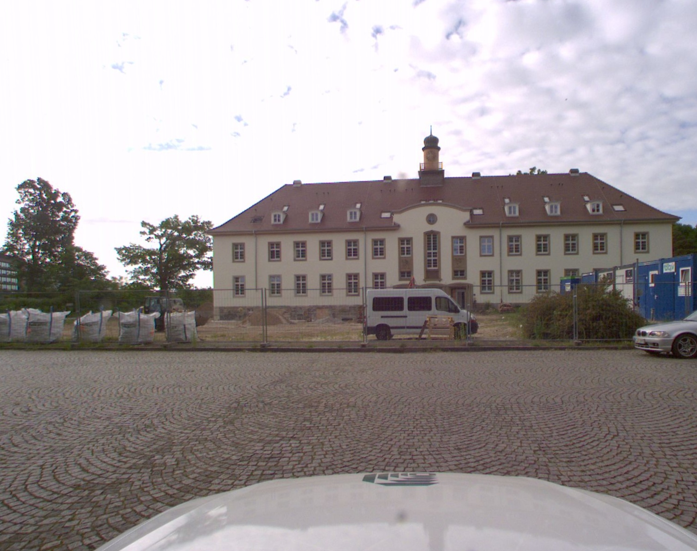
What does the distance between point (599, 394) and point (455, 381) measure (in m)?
2.53

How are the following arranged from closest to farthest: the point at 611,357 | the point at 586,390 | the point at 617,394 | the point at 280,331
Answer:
the point at 617,394, the point at 586,390, the point at 611,357, the point at 280,331

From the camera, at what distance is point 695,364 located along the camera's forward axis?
29.7 feet

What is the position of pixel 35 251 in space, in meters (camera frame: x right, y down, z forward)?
(-50.02, -3.56, 79.02)

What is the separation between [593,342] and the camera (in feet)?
46.4

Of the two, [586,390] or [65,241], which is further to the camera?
[65,241]

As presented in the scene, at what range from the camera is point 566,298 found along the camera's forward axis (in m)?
16.2

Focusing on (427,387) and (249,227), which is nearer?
(427,387)

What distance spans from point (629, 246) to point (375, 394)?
47.6m

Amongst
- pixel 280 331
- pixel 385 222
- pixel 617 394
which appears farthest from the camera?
pixel 385 222

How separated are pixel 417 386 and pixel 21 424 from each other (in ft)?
18.9

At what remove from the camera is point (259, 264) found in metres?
52.4

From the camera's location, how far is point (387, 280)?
49.4 meters

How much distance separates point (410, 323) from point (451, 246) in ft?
96.7

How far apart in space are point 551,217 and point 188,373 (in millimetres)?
45013

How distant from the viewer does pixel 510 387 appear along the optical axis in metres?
7.57

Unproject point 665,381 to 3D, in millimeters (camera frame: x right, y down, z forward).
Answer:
(5695, 1858, 7412)

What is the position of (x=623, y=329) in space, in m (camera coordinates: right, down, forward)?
(9.39, 1.81, 14.31)

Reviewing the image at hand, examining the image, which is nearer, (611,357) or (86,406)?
(86,406)

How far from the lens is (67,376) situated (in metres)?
10.5

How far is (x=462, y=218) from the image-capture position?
48165mm

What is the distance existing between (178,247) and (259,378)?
2904 inches

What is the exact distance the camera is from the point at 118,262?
81.3 meters
